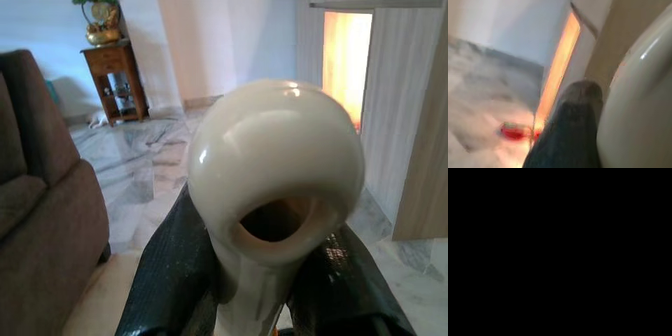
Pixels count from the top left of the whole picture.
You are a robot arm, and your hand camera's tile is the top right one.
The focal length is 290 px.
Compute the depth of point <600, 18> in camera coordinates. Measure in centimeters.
Looks like 85.4 centimeters.
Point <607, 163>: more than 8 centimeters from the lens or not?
No
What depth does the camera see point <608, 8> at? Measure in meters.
Roughly 0.809 meters from the viewpoint.
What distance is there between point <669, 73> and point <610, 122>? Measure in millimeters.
roughly 16 millimeters
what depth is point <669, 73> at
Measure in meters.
Estimated at 0.056 meters.
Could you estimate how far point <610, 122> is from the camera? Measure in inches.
Close to 2.4 inches.
